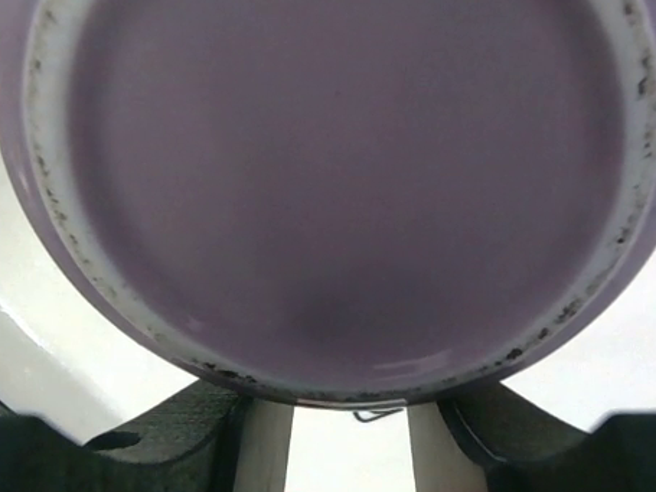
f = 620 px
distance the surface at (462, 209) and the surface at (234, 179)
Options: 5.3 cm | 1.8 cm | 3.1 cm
3.1 cm
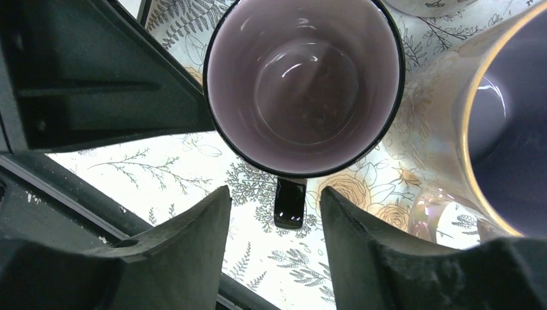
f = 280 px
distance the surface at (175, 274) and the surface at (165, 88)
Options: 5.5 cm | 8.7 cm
8.7 cm
